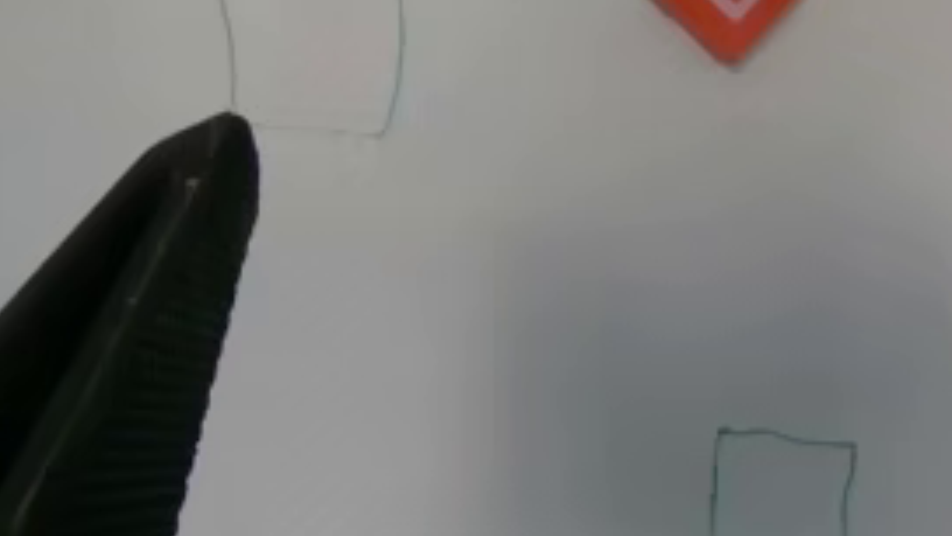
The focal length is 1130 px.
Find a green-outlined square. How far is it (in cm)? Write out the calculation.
Position in the image: (782, 499)
Edges: (710, 492), (850, 505)
Apparent size = sqrt((850 - 710)**2 + (505 - 492)**2) = 141 px
Physical size ~ 4.0 cm
Depth = focal length * physical size / apparent size = 1130 * 4.0 / 141 = 32.1 cm
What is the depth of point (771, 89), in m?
0.307
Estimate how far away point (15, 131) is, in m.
0.294
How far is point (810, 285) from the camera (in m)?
0.312
